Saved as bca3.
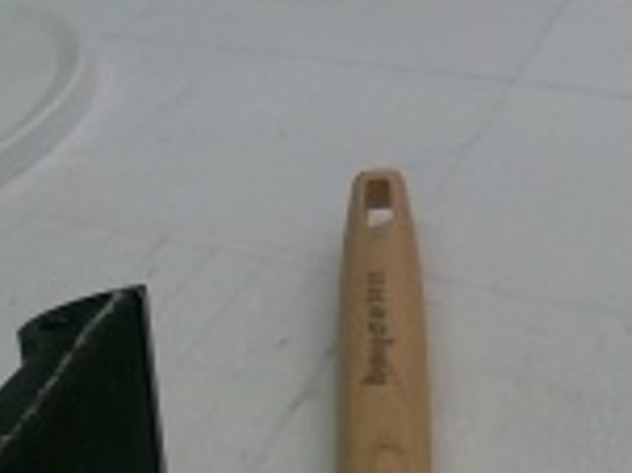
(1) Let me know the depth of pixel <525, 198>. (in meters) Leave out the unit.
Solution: 0.303
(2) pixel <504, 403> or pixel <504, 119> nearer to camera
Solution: pixel <504, 403>
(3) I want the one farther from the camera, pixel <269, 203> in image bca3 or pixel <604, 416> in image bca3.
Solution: pixel <269, 203> in image bca3
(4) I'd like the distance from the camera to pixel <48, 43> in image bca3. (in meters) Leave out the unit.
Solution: 0.430
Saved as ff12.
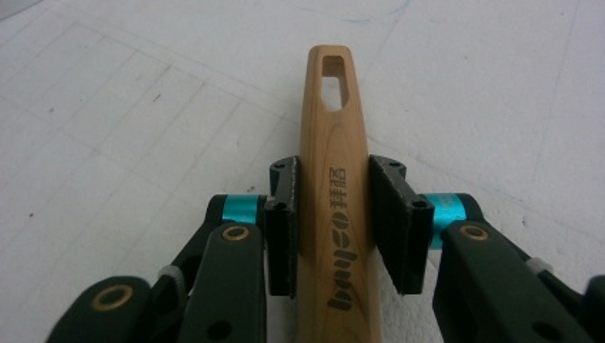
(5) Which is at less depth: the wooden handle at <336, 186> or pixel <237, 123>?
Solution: wooden handle at <336, 186>
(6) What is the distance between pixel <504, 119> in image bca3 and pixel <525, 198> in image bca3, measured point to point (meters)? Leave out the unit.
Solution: 0.052
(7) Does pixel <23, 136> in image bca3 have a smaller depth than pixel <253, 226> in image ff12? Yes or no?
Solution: no
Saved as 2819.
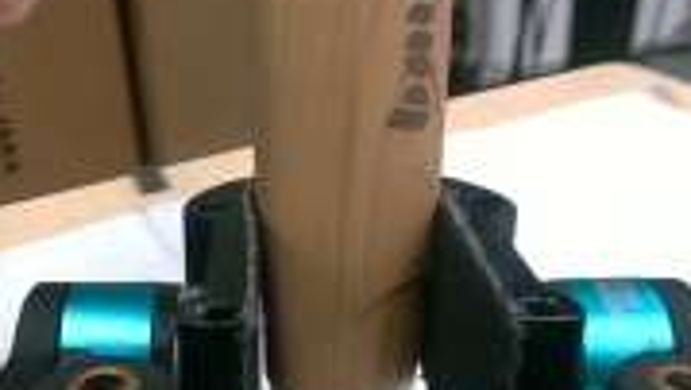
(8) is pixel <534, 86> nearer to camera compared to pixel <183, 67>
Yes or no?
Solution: yes
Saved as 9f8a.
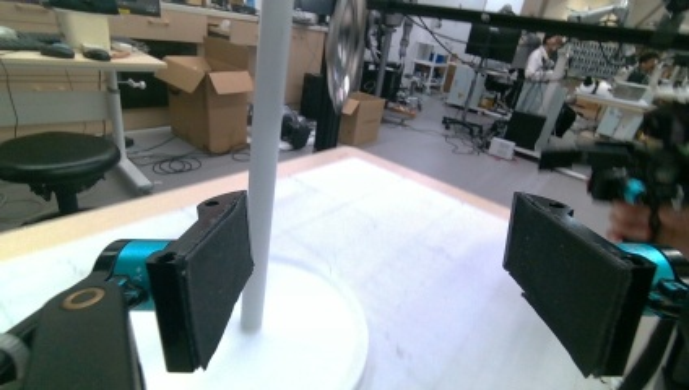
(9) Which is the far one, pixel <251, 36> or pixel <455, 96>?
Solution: pixel <455, 96>
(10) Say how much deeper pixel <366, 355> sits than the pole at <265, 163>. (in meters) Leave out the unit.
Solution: 0.062
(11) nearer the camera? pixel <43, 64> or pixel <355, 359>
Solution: pixel <355, 359>
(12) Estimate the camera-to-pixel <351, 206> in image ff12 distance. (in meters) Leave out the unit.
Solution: 0.083
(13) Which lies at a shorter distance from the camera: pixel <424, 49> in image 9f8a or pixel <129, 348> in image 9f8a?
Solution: pixel <129, 348> in image 9f8a
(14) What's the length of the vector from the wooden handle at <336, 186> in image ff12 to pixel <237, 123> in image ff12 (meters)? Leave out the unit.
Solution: 0.058
